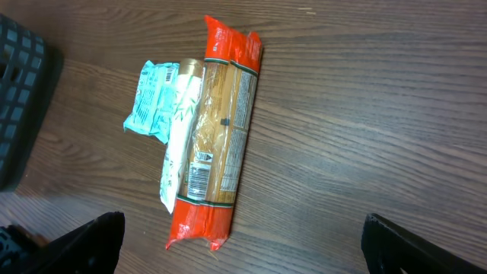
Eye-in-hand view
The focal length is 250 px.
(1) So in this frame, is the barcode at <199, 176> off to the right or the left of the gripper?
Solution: left
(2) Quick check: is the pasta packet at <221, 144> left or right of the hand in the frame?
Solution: left
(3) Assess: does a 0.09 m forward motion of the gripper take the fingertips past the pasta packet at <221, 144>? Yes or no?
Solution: No.
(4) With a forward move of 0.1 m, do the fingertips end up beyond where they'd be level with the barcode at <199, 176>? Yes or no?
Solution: No.
